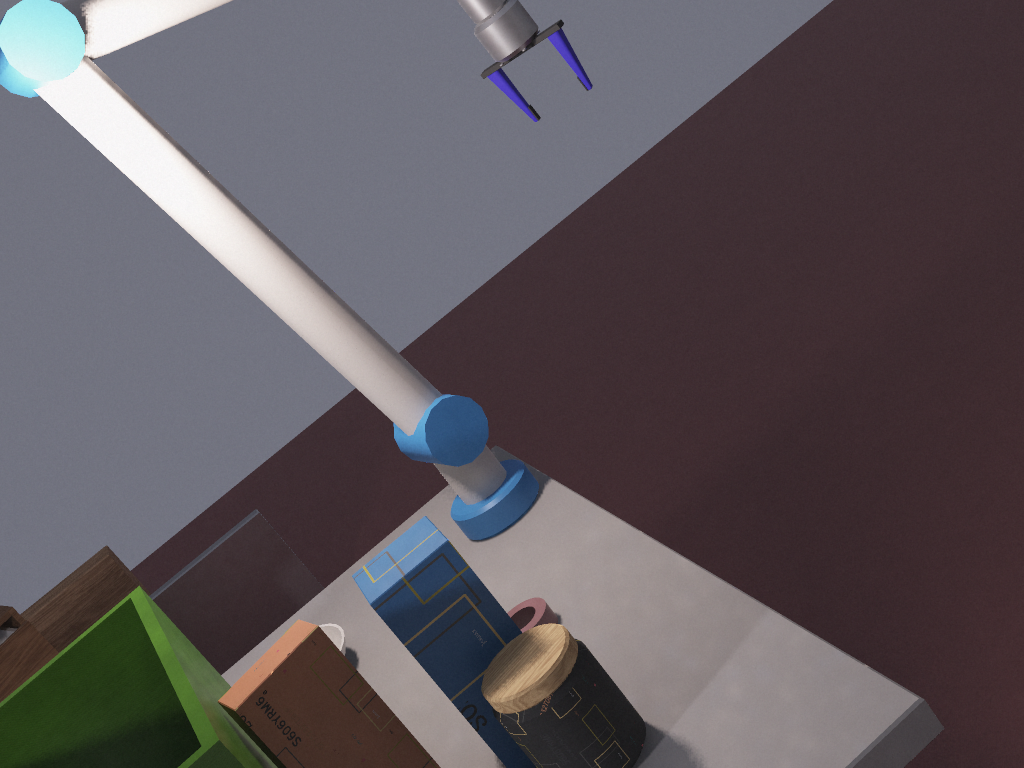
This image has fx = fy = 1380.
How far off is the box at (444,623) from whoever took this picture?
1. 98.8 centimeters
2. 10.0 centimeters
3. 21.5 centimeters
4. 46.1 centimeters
1.
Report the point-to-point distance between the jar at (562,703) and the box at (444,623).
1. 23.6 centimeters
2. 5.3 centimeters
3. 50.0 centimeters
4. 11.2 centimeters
4.
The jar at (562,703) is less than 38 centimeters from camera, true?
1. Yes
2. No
2.
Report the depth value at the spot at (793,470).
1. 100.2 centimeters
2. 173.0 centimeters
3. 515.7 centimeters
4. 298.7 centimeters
4.
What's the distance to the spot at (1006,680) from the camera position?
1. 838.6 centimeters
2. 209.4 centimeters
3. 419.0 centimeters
2.
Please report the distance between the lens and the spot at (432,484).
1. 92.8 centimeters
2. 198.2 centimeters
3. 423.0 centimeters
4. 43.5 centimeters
3.
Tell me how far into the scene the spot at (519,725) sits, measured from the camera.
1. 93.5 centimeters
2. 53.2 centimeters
1.
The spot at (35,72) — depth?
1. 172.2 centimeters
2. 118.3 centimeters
2.
